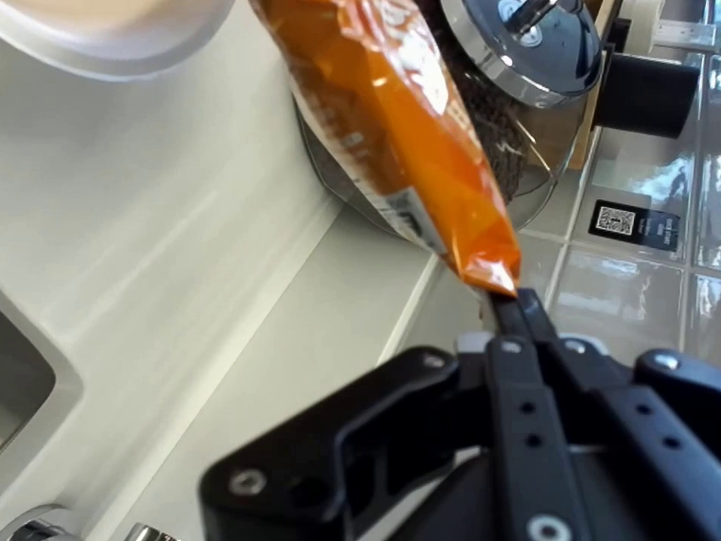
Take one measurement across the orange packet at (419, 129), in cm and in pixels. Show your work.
Actual size ≈ 3.8 cm
Endpoints: (341, 166), (465, 108)
Apparent size = √((465 - 341)² + (166 - 108)²) = 137 px
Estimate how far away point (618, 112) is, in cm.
52.0
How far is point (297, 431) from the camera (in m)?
0.098
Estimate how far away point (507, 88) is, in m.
0.336
